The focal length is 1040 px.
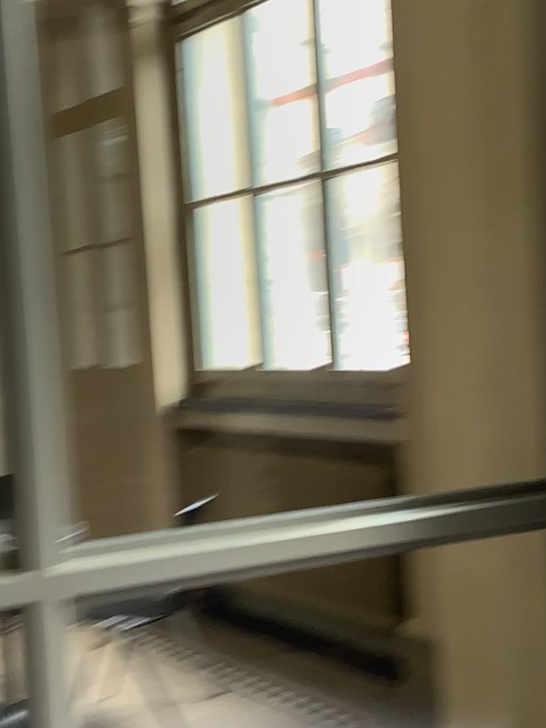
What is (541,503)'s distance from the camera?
5.63 ft

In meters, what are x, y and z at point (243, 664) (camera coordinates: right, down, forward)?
(-0.12, 1.24, 4.30)

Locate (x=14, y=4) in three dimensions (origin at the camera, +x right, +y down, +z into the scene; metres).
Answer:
(-0.33, -0.46, 1.34)

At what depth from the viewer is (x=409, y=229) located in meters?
2.96

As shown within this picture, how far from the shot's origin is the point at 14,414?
1.42 meters

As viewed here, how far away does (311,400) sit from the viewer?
4702 mm

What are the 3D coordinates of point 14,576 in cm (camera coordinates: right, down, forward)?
(-34, 28, 138)

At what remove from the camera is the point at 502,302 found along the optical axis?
8.45ft

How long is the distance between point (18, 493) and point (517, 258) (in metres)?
1.51

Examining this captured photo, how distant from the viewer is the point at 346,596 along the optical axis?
14.8ft

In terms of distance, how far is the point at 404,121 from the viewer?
9.61 ft

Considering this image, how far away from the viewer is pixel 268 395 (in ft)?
16.4

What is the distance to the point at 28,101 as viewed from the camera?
1353 millimetres

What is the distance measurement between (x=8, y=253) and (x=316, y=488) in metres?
3.43
